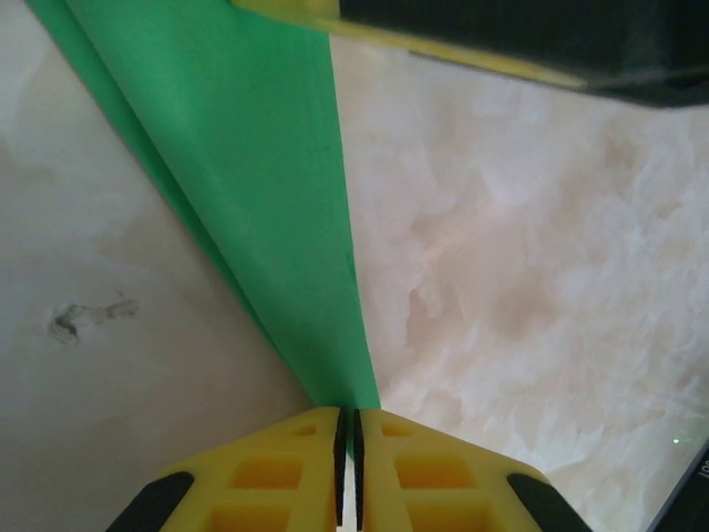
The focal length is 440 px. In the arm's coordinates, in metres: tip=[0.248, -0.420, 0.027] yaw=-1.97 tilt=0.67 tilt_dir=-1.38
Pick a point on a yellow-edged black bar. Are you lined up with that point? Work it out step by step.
Yellow-edged black bar: at (499, 44)
Spot straight below the gripper: (329, 413)
Gap right in the picture: about -0.009 m, ignoring height (the point only appears right of the landing spot because of the viewpoint)
Gap up in the picture: about 0.063 m
Picture right, in the arm's axes = (cos(yaw), sin(yaw)) = (cos(-1.97), sin(-1.97)) = (-0.389, -0.921)
Picture up, in the arm's axes = (-sin(yaw), cos(yaw)) = (0.921, -0.389)
Move = gap right * picture right + gap up * picture up = -0.009 * (-0.389, -0.921) + 0.063 * (0.921, -0.389) = (0.062, -0.016) m
Target = tip + move = (0.248, -0.420) + (0.062, -0.016) = (0.310, -0.436) m
Length of the move = sqrt(0.062^2 + (-0.016)^2) = 0.064 m
Lined up (within 0.02 m)? 0.064 >= 0.02, so no
